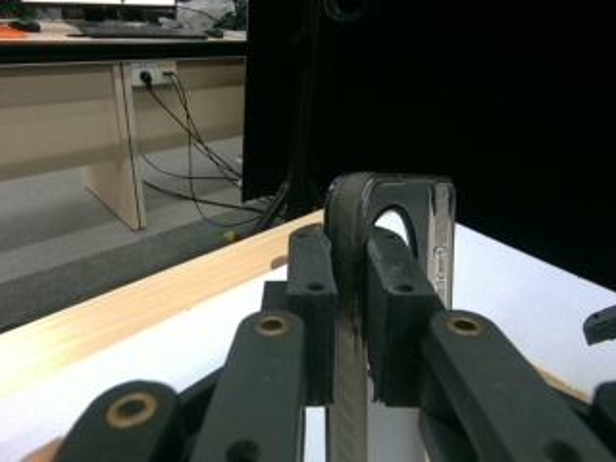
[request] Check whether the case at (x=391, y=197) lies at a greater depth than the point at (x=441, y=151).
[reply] no
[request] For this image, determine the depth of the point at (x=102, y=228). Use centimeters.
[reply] 174.1
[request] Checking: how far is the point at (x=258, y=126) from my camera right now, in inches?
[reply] 58.5
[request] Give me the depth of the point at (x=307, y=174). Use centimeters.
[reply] 152.4
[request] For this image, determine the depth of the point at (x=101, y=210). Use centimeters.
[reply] 186.2
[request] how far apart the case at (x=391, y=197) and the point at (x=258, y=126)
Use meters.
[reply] 1.430
